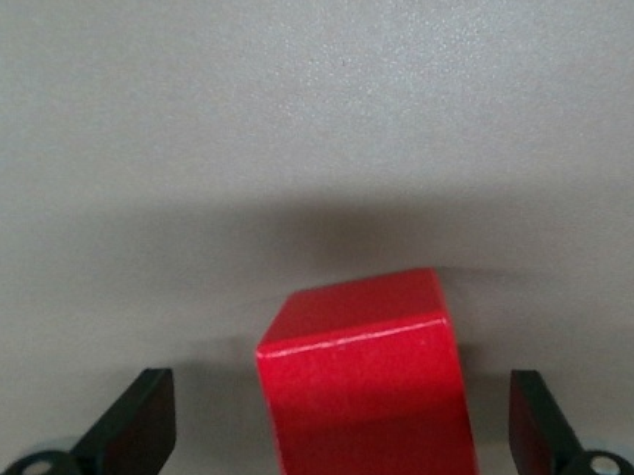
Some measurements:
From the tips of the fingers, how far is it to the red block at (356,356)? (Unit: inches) 1.2 in
